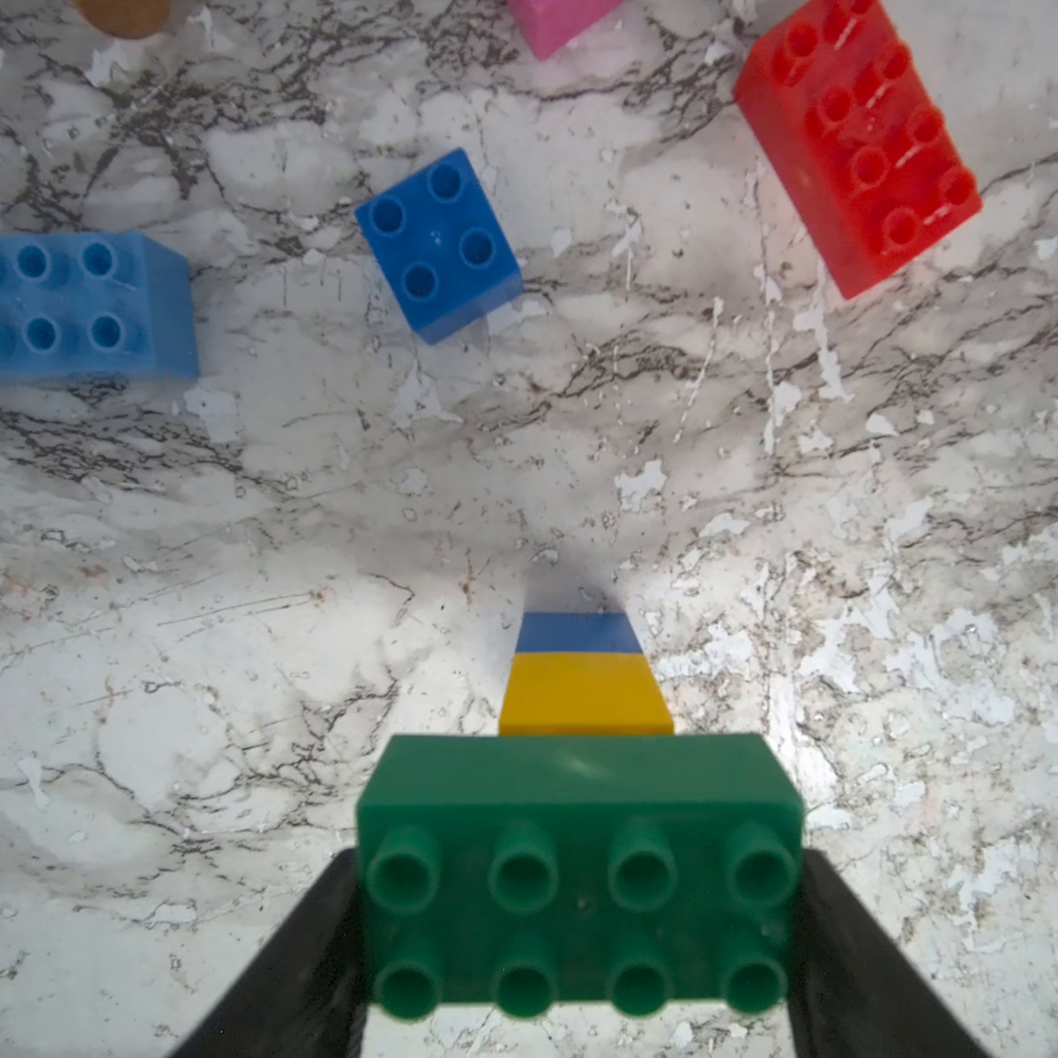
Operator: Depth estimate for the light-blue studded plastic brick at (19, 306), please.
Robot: 15.3 cm.
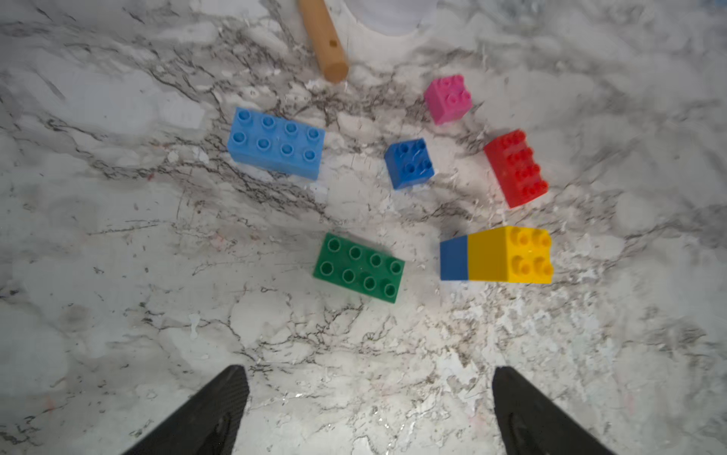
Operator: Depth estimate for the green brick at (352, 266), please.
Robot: 18.8 cm.
